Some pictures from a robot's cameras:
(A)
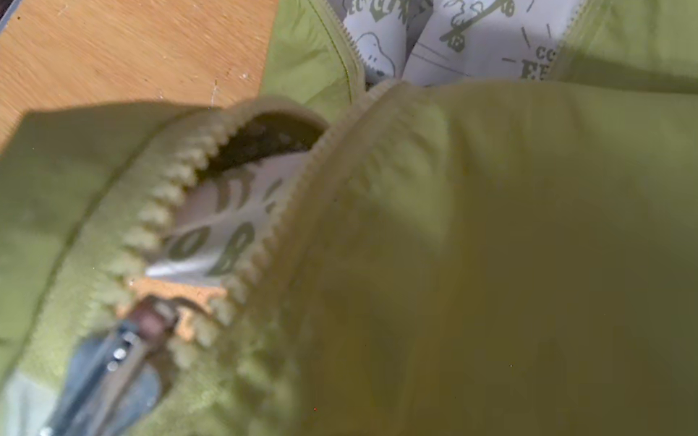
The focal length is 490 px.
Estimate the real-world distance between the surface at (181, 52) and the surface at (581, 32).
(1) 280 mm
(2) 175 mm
(1) 280 mm
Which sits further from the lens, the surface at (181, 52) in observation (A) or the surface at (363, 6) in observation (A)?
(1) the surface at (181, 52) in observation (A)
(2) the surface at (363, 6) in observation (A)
(1) the surface at (181, 52) in observation (A)
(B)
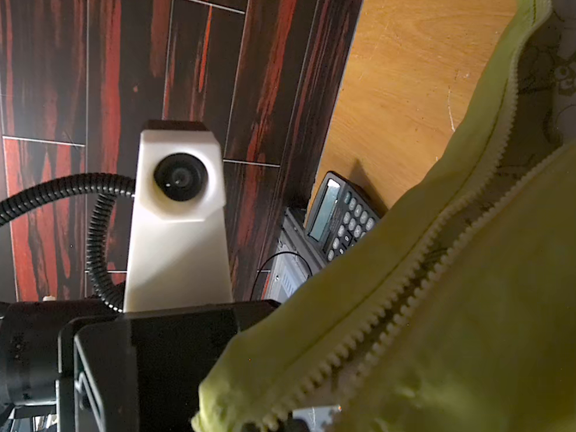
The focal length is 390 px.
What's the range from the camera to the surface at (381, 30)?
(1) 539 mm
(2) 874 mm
(1) 539 mm
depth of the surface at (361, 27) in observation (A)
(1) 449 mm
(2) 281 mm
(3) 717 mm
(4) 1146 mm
(2) 281 mm
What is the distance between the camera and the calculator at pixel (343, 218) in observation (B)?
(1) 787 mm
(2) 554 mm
(2) 554 mm
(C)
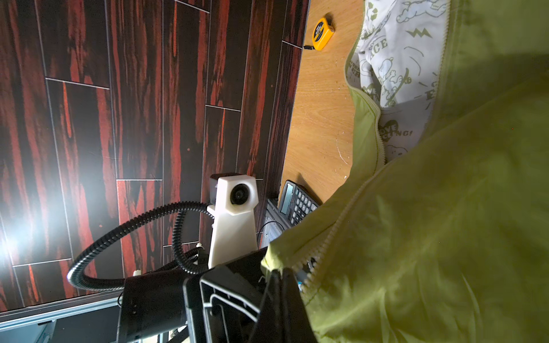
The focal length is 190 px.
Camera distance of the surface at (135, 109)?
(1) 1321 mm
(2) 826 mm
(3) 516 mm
(3) 516 mm
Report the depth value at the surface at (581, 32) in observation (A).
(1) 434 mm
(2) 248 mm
(2) 248 mm
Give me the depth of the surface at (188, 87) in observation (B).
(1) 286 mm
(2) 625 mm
(2) 625 mm
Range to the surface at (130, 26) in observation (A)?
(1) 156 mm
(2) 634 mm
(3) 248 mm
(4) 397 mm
(4) 397 mm
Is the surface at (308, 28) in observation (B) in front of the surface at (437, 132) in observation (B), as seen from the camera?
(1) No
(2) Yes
(1) No
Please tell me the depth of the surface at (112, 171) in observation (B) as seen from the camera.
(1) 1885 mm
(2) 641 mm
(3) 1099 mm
(2) 641 mm
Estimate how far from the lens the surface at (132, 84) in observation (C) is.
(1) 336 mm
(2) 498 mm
(2) 498 mm
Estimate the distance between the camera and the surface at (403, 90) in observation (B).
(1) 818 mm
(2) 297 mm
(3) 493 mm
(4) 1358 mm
(3) 493 mm
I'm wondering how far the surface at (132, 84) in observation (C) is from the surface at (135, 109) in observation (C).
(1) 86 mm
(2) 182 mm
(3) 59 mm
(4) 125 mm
(3) 59 mm
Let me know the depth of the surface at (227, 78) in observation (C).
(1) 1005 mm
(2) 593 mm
(2) 593 mm
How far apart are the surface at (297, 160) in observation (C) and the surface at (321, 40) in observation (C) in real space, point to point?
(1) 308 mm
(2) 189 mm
(1) 308 mm
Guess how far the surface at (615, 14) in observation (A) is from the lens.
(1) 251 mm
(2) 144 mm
(1) 251 mm
